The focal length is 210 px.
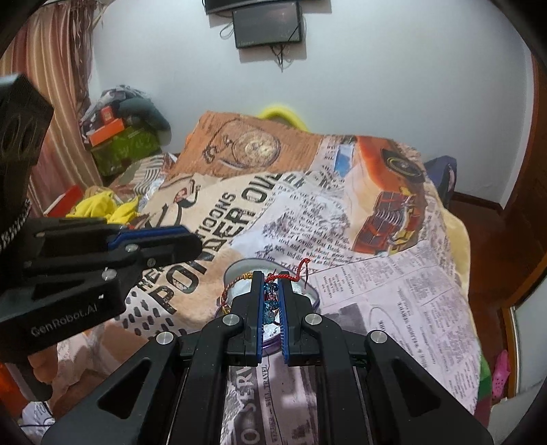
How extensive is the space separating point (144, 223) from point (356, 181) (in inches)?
17.82

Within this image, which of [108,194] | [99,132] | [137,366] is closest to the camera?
[137,366]

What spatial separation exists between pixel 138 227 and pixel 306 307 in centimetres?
31.3

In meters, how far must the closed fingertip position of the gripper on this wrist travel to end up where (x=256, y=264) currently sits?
0.095

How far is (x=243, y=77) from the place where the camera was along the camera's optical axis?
1102mm

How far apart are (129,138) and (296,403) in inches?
66.99

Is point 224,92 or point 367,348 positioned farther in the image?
point 224,92

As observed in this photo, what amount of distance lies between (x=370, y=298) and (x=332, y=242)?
0.321 ft

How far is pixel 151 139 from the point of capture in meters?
1.447

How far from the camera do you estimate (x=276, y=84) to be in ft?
3.599

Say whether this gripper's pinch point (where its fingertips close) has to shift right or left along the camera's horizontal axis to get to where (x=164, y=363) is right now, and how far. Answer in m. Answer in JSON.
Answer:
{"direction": "left", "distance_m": 0.037}

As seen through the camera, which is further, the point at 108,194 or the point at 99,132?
the point at 99,132

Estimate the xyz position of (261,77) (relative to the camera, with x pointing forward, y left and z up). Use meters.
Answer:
(1.082, 0.035, 0.930)

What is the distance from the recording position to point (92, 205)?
491mm

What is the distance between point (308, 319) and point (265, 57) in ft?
4.584

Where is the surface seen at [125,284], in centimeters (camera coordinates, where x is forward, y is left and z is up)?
(7.4, 6.1, -2.5)

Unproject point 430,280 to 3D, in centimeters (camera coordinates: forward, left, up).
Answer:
(20.3, -20.9, -6.9)

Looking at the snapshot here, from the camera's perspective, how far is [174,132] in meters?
1.483

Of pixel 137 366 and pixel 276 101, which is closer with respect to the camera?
pixel 137 366

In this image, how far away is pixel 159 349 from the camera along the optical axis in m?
0.062

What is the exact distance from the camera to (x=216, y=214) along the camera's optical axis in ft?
1.052

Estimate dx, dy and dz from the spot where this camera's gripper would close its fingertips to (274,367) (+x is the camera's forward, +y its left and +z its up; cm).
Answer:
(3.1, -0.6, -9.1)

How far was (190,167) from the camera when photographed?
53.6cm

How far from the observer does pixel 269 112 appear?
1211mm

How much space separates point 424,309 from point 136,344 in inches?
12.13

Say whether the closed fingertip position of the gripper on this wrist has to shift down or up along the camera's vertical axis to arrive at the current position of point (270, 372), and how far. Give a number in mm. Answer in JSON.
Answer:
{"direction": "down", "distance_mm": 94}

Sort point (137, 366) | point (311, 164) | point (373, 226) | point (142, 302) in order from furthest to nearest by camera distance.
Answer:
point (311, 164)
point (373, 226)
point (142, 302)
point (137, 366)
